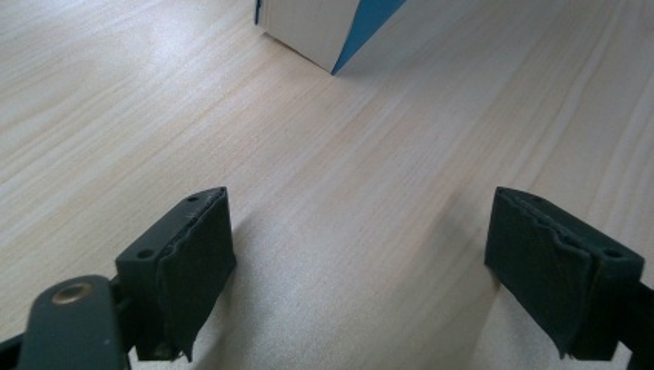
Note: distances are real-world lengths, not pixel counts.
Question: how far away is the spot at 178,304 from the spot at 523,204
Answer: The spot at 178,304 lies at a distance from the spot at 523,204 of about 3.1 in.

Question: Where in the image do you see a book, and how far from the camera (in inches)?
Answer: 324,30, 5.2 in

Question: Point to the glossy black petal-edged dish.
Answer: I don't see any glossy black petal-edged dish in this image.

